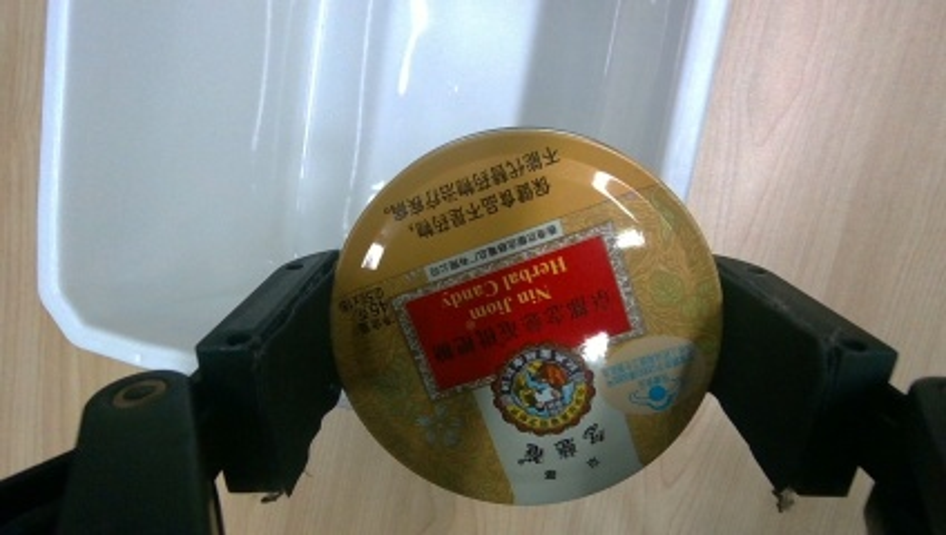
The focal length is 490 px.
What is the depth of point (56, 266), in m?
0.144
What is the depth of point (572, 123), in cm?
24.0
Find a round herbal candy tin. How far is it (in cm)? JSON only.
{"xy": [527, 324], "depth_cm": 8.1}
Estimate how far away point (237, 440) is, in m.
0.068
